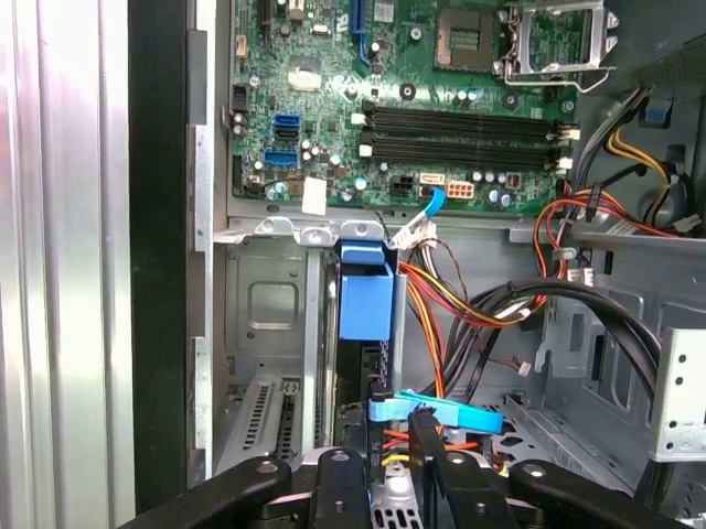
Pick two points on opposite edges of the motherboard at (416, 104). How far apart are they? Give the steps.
Real size ≈ 25.0 cm
Endpoints: (231, 100), (574, 108)
Size in pixels = √((574 - 231)² + (108 - 100)²) = 343 px
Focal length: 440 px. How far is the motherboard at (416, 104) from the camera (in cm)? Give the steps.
Depth = focal length · real size / size in pixels = 440 · 25.0 / 343 = 32.1 cm
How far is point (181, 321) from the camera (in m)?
0.158
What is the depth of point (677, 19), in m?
0.241
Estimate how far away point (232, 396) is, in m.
0.330
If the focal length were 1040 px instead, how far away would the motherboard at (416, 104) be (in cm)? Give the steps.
Depth = focal length · real size / size in pixels = 1040 · 25.0 / 343 = 75.8 cm
